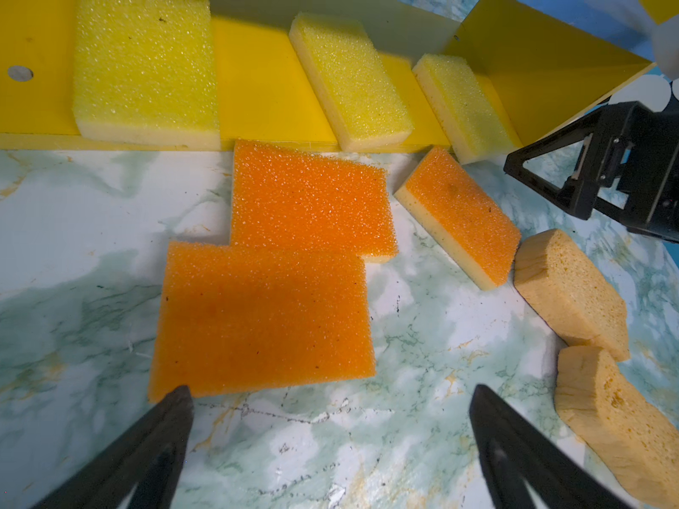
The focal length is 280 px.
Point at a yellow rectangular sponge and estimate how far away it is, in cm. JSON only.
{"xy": [602, 407], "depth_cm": 22.3}
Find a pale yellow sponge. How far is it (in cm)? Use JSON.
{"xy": [144, 90], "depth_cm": 15.6}
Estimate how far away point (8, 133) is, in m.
0.143
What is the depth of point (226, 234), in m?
0.186
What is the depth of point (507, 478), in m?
0.079
